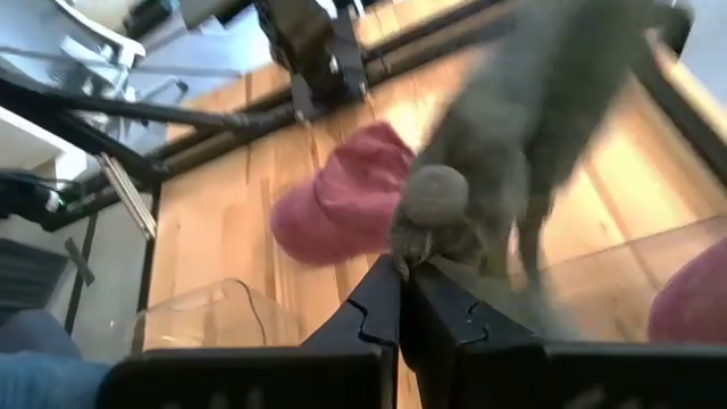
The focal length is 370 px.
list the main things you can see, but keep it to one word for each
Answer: Gripper, cap, cloth, table, frame, container, cable
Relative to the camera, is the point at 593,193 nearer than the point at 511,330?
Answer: Nope
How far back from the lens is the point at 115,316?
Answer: 183.5 cm
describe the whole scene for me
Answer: A dark gripper is reaching over a light wooden tabletop, with a blurry grey fabric item right at its tips. A reddish-pink cap-like item lies on the wood, and part of another reddish item shows at the right edge. Black metal bars run along the far side of the table, and there's a clear plastic container toward the lower left.
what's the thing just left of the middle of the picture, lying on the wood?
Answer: It's a reddish-pink fabric item that looks like a baseball cap.
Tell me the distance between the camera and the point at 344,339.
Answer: 6.0 cm
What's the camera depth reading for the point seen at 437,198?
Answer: 10.3 cm
